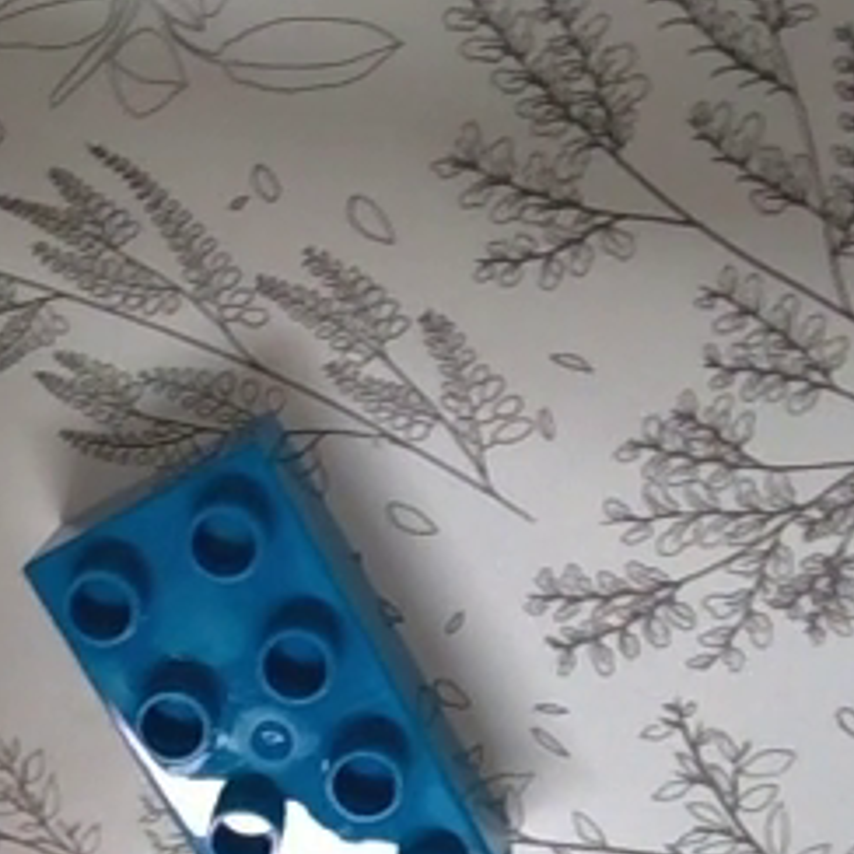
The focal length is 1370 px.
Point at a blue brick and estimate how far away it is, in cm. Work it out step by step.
Pixel: (267, 712)
Edges: (157, 791), (404, 652)
Size in the image = √((404 − 157)² + (791 − 652)²) = 283 px
Actual size ≈ 3.3 cm
Distance from the camera = focal length × actual size ÷ size in the image = 1370 × 3.3 ÷ 283 = 16.0 cm
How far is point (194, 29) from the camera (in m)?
0.160
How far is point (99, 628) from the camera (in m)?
0.155
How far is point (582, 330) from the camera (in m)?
0.163
